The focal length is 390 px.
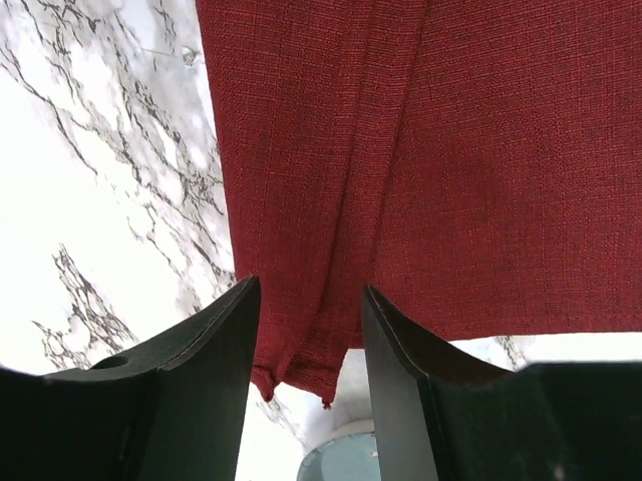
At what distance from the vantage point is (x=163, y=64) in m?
0.162

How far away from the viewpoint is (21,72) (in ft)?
0.564

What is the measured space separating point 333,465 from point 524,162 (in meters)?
0.186

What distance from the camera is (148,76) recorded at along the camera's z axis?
165 mm

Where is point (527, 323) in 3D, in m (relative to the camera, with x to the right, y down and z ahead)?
(0.090, 0.034, 0.172)

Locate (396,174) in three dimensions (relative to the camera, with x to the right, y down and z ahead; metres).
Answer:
(0.030, -0.029, 0.160)

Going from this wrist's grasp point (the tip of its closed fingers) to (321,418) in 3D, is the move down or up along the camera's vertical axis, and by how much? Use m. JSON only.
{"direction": "down", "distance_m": 0.076}

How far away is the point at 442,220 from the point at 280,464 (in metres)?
0.174

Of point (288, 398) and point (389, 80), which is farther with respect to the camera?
point (288, 398)

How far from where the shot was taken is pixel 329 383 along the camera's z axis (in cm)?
18.5

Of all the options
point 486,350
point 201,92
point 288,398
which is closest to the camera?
point 201,92

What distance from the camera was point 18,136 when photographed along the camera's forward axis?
183 mm

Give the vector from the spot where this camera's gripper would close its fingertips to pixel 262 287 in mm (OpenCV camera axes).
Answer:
(-21, 0, 27)

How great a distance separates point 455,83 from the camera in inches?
5.68

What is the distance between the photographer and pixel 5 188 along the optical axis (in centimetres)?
19.4

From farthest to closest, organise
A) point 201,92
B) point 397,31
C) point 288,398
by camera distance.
point 288,398 → point 201,92 → point 397,31

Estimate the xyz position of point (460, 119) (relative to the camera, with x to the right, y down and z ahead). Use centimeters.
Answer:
(5.2, -4.8, 14.8)

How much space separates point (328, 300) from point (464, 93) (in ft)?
0.332

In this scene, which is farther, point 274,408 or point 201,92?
point 274,408

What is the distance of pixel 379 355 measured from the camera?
9.6 cm

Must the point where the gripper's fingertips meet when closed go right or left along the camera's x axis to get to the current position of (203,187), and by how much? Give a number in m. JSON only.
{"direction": "left", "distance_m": 0.048}

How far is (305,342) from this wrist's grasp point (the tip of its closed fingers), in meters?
0.043

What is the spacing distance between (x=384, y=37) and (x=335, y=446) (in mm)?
202

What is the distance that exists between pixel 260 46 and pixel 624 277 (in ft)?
0.560

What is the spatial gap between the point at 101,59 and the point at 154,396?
161 mm

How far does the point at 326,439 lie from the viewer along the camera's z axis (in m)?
0.208

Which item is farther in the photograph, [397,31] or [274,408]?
[274,408]
